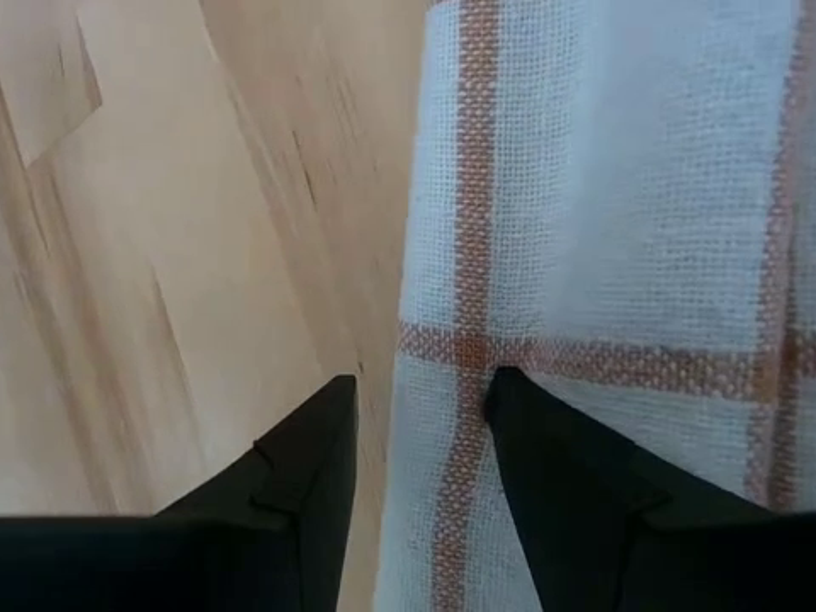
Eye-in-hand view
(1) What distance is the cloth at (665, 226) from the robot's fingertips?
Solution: ~5.2 cm
